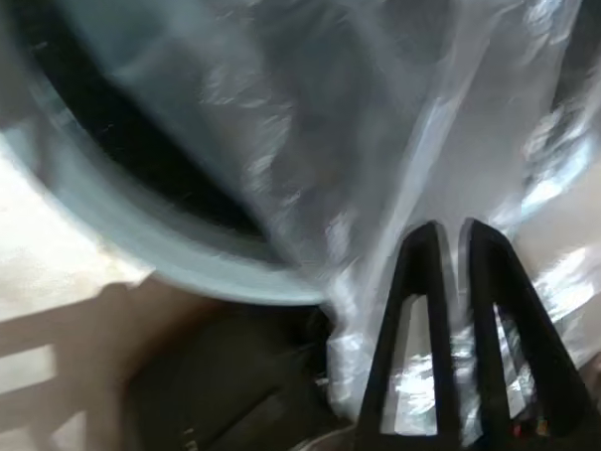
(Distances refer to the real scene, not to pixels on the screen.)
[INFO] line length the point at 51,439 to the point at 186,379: 26.8 cm
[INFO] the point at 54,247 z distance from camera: 59.2 cm
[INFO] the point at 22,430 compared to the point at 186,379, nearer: the point at 186,379
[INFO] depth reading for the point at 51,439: 76.5 cm
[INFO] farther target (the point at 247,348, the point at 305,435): the point at 247,348
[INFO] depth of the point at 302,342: 52.4 cm
